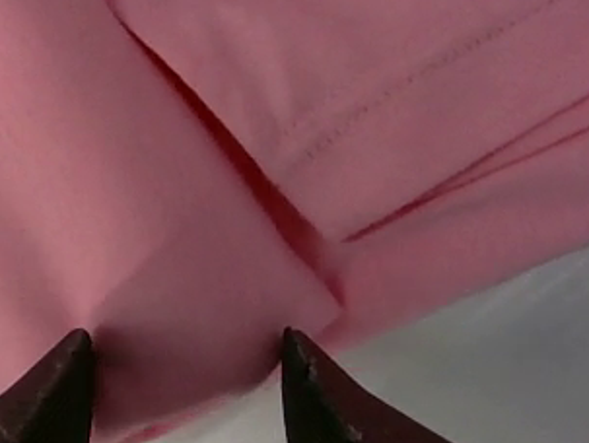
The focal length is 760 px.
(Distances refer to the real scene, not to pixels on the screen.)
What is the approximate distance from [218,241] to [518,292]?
0.191 feet

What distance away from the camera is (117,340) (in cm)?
14.4

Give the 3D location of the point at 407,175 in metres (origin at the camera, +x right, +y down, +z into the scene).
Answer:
(0.021, -0.009, 0.151)

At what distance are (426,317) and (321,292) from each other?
22mm

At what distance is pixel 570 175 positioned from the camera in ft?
0.47

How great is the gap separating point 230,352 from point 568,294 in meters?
0.06

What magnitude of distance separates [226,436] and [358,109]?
8.3 cm

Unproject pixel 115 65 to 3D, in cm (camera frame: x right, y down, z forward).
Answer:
(-3.5, -3.0, 14.4)

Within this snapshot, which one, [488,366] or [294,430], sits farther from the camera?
[488,366]

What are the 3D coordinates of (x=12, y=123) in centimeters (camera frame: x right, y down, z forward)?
(-5.4, -1.9, 14.0)

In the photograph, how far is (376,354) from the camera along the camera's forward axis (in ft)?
0.53

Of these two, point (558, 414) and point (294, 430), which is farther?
point (558, 414)

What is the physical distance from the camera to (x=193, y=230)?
0.470 feet

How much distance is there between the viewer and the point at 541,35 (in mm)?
141

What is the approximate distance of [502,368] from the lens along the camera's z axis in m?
0.15

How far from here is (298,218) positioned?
159mm

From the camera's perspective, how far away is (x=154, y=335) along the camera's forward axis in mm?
144

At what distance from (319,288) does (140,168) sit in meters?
0.04

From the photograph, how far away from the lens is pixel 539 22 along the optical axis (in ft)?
0.46

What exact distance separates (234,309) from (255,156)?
0.104ft
